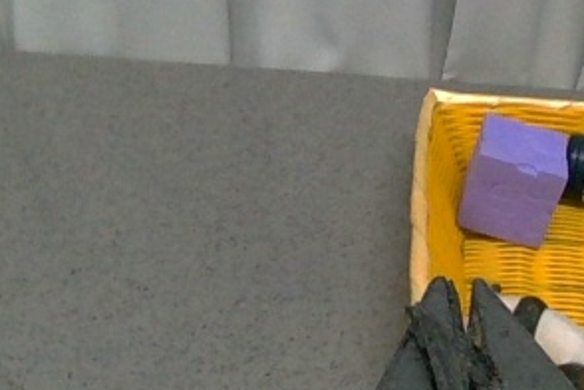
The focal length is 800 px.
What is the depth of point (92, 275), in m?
0.505
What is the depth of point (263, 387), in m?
0.438
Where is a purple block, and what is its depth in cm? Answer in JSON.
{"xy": [519, 174], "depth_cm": 50.6}
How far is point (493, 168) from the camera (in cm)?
50.8
